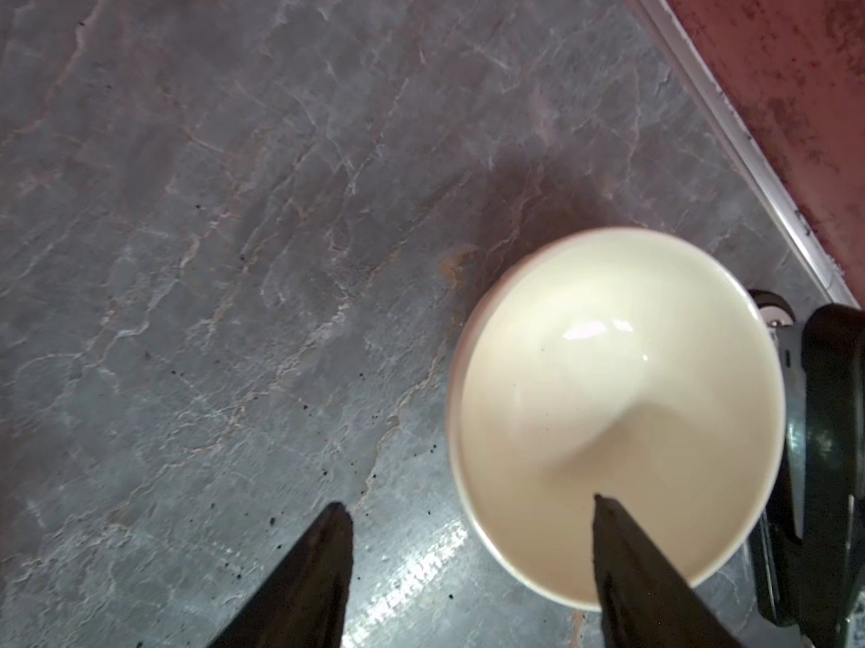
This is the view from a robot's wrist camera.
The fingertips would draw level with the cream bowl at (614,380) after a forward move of 86 mm.
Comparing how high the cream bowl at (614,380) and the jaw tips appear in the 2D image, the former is higher.
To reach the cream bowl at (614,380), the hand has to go right.
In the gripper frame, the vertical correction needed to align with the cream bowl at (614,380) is 28 mm down.
